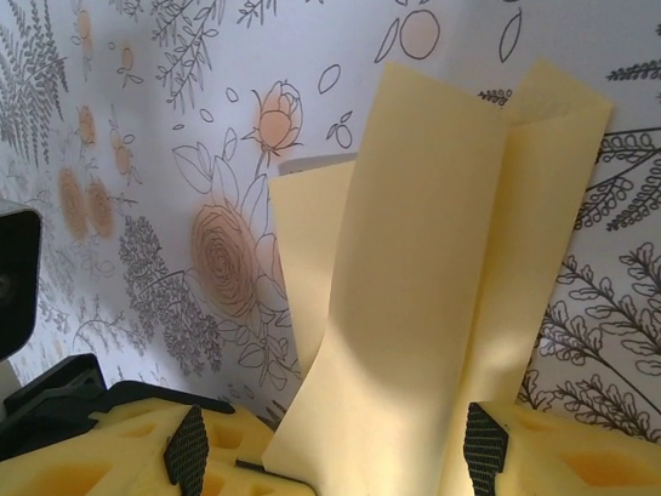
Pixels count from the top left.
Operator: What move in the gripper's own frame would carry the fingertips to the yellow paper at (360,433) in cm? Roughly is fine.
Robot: 1 right; 2 down; 2 forward
